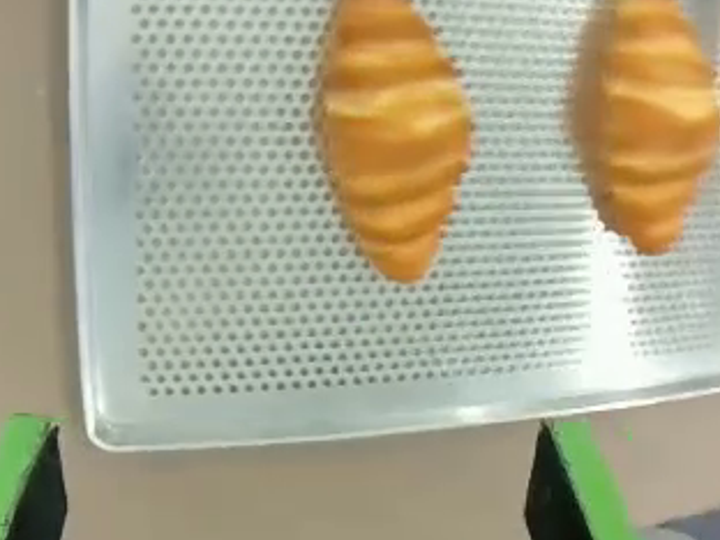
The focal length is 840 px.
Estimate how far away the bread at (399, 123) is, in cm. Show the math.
Real span ≈ 6.9 cm
Edges: (322, 146), (466, 105)
Apparent span = √((466 - 322)² + (146 - 105)²) = 150 px
Depth = focal length · real span / apparent span = 840 · 6.9 / 150 = 38.6 cm
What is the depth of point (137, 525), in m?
0.42
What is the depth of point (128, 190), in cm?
39.2
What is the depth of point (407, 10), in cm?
37.4
